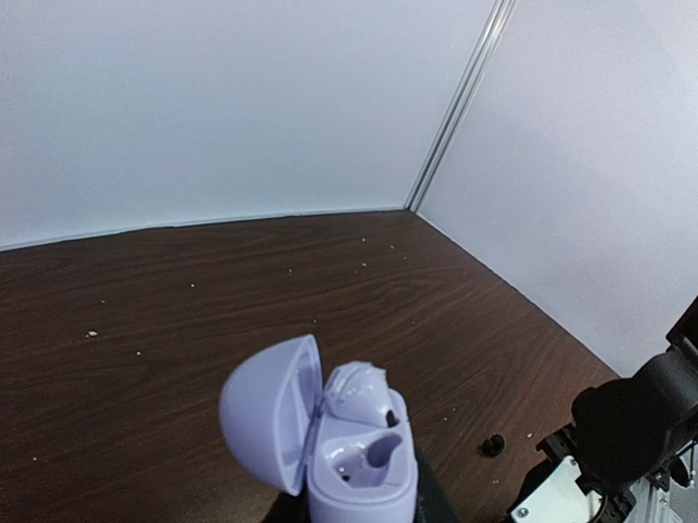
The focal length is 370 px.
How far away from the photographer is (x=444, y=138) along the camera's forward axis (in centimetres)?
85.3

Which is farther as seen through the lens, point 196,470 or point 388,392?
point 196,470

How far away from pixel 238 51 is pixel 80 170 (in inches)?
10.29

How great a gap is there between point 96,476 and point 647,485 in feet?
2.16

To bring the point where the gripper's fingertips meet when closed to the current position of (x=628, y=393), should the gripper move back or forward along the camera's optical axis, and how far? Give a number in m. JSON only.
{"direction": "forward", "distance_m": 0.054}

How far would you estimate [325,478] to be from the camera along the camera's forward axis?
0.208 ft

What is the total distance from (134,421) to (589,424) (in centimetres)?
32.4

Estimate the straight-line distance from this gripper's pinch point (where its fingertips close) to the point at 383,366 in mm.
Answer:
328

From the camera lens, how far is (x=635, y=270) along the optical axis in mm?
610

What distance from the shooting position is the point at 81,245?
1.238 ft

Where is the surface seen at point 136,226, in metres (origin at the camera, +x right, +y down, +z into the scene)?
(-0.321, -0.068, 0.463)

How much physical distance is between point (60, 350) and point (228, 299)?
0.20 m

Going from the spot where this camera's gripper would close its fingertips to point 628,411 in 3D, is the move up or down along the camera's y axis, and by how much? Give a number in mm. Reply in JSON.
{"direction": "down", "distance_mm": 18}

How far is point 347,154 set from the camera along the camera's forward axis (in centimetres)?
68.9

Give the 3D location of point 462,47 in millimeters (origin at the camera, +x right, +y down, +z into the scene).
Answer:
(238, -517, 711)

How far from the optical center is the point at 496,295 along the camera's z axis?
0.68 metres

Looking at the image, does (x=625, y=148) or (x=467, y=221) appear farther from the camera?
(x=467, y=221)

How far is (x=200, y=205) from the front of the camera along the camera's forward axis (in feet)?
1.73

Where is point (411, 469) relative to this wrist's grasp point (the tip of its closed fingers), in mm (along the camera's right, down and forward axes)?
(10, -13, -26)

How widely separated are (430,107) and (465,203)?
24.8 cm

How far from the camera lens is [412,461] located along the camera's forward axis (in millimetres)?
69

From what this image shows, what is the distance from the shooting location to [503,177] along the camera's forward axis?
2.581 feet

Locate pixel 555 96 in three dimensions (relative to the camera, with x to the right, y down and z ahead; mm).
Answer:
(431, -387, 664)

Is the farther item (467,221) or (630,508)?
(467,221)

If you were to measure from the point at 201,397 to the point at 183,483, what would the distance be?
8.5cm

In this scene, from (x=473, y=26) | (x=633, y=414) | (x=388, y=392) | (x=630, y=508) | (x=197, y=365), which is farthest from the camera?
(x=473, y=26)

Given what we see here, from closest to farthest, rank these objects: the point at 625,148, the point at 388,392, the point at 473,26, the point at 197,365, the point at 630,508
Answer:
the point at 388,392
the point at 630,508
the point at 197,365
the point at 625,148
the point at 473,26
